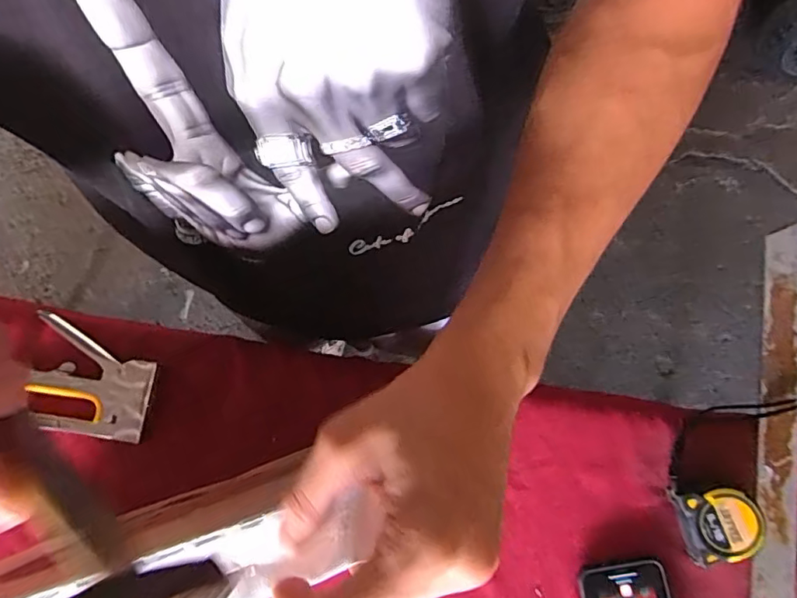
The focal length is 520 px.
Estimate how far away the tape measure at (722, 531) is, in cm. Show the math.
Edges: (679, 527), (765, 527)
True size ≈ 8.0 cm
Apparent size = 765 - 679 = 86 px
Distance from the camera = focal length * true size / apparent size = 520 * 8.0 / 86 = 48.4 cm
